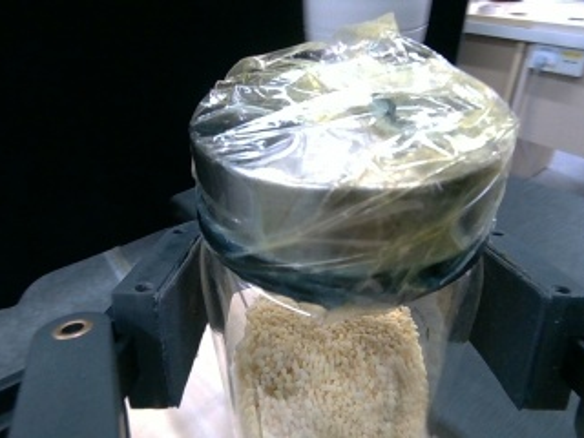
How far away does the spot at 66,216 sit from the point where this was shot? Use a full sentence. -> The depth of the spot at 66,216 is 118.9 cm.
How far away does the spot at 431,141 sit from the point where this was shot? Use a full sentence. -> The depth of the spot at 431,141 is 4.4 cm.
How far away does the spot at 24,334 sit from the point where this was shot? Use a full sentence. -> The depth of the spot at 24,334 is 114.6 cm.
